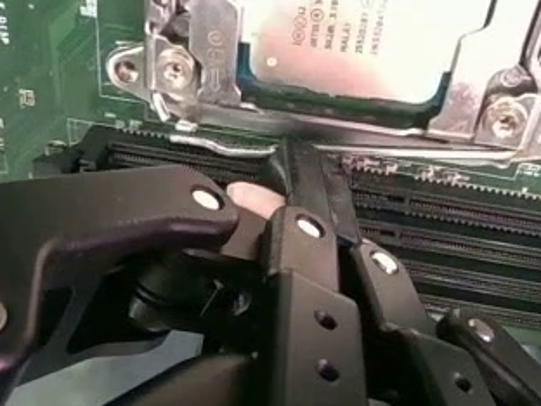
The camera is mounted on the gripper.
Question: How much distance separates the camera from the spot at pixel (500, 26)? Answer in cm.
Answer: About 13.2 centimeters from the camera.

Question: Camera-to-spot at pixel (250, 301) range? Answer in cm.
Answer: Looks like 10.8 centimeters.

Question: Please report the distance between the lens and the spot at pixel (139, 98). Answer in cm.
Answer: About 16.0 centimeters.

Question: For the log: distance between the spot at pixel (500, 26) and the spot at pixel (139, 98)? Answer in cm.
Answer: Just about 8.0 centimeters.

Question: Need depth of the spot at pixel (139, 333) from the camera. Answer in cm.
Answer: Estimated at 11.0 centimeters.

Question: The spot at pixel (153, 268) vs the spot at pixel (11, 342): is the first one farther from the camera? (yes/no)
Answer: Yes.

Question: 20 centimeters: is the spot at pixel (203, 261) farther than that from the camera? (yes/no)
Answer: No.

